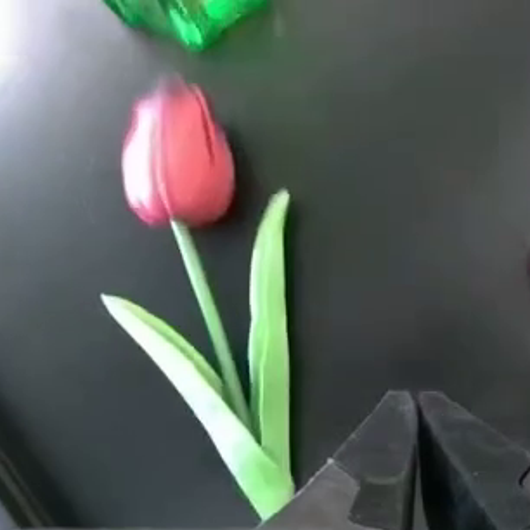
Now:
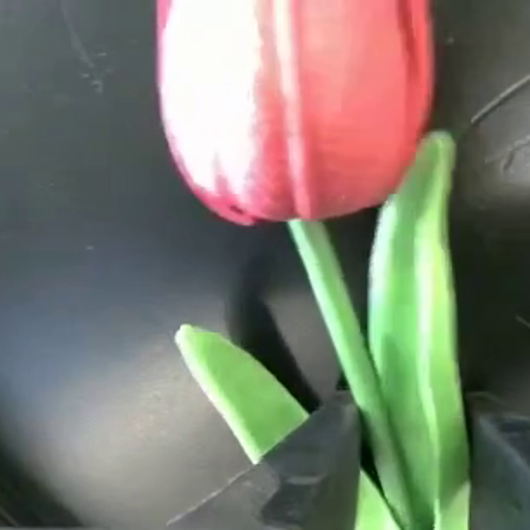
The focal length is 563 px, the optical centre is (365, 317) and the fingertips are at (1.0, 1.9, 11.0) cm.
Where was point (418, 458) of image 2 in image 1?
[255, 378]
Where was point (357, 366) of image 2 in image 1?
[209, 310]
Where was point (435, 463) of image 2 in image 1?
[261, 380]
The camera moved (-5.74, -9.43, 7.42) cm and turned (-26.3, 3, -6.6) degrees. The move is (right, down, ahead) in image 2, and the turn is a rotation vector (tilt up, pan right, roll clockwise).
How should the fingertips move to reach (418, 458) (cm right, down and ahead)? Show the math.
In image 1: (255, 378)
Lens distortion: small
With the camera's turn undone = (255, 378) rotated by (26.3, -3, 6.6) degrees = (224, 94)
Disparity in y = 94 - 458 = -364 px
Pixels from centre = 94 - 317 = -223 px
Depth = (focal length · move down - pixels from centre · move ahead) / disparity = (563 · (-9.43) - (-223) · 7.42) / (-364) = (-5309.09 - (-1654.66)) / (-364) = -3654.43 / (-364) = 10.0 cm
Right of the camera = (x - centre x) · depth / focal length = (418 - 365) · 10.0 / 563 = 0.9 cm
Down from the camera = (y - centre y) · depth / focal length = (458 - 317) · 10.0 / 563 = 2.5 cm
From the fingertips = (right, down, depth) - fingertips = (0.9, 2.5, 10.0) - (1.0, 1.9, 11.0) = (-0.1, 0.6, -1.0) cm
Between the fingers? yes
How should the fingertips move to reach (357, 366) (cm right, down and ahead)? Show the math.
In image 1: (209, 310)
Lens distortion: small
With the camera's turn undone = (209, 310) rotated by (26.3, -3, 6.6) degrees = (172, 4)
Disparity in y = 4 - 366 = -362 px
Pixels from centre = 4 - 317 = -313 px
Depth = (focal length · move down - pixels from centre · move ahead) / disparity = (563 · (-9.43) - (-313) · 7.42) / (-362) = (-5309.09 - (-2322.46)) / (-362) = -2986.63 / (-362) = 8.3 cm
Right of the camera = (x - centre x) · depth / focal length = (357 - 365) · 8.3 / 563 = -0.1 cm
Down from the camera = (y - centre y) · depth / focal length = (366 - 317) · 8.3 / 563 = 0.7 cm
From the fingertips = (right, down, depth) - fingertips = (-0.1, 0.7, 8.3) - (1.0, 1.9, 11.0) = (-1.1, -1.2, -2.7) cm
Between the fingers? no
